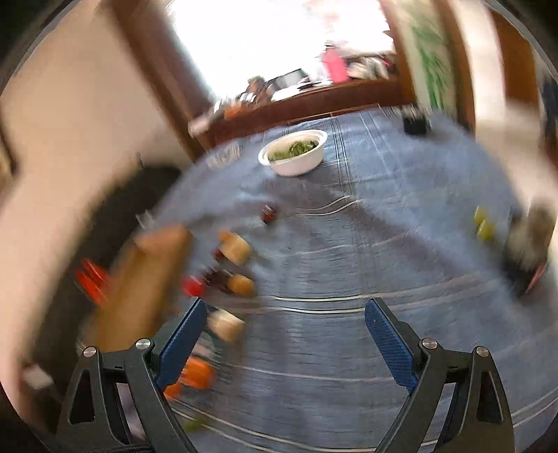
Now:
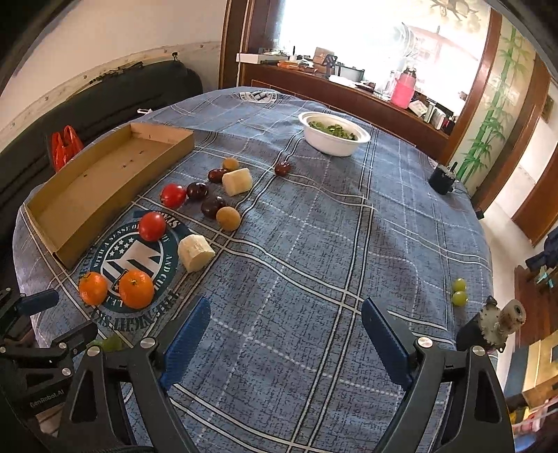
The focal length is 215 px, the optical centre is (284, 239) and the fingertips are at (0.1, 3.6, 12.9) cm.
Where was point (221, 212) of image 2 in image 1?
[233, 285]
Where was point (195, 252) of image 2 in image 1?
[227, 328]
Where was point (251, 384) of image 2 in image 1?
[308, 412]
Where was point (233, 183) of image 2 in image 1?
[232, 254]
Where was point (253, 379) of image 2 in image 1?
[308, 407]
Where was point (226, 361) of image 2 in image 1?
[285, 401]
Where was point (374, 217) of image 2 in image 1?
[364, 208]
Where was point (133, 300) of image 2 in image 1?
[200, 383]
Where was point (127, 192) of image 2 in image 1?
[157, 300]
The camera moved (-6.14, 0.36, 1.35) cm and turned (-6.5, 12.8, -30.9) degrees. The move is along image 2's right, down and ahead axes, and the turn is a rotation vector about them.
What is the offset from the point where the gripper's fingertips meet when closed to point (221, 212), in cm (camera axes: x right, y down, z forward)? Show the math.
In image 1: (233, 285)
Lens distortion: small
Without the rotation = (233, 285) rotated by (6.5, -12.8, 30.9) degrees = (170, 216)
Parallax in x = 170 - 221 = -51 px
Pixels from centre = 170 - 284 = -114 px
Depth = (focal length × move right - pixels from centre × move ahead) / parallax = (215 × (-6.14) - (-114) × 1.35) / (-51) = (-1320.1 - (-153.9)) / (-51) = -1166.2 / (-51) = 22.9 cm
Right of the camera ≈ -7.0 cm
Down from the camera ≈ -3.0 cm
Offset = (right, down, depth) - fingertips = (-7.0, -3.0, 22.9) - (0.1, 3.6, 12.9) = (-7.1, -6.6, 10.0) cm
Between the fingers? no
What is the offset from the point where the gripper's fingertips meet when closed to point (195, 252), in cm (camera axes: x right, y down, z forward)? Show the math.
In image 1: (227, 328)
Lens distortion: too large to triangulate
Depth ≈ 18.4 cm
Right of the camera ≈ -8.0 cm
Down from the camera ≈ 1.1 cm
Offset = (right, down, depth) - fingertips = (-8.0, 1.1, 18.4) - (0.1, 3.6, 12.9) = (-8.1, -2.5, 5.5) cm
Between the fingers? no
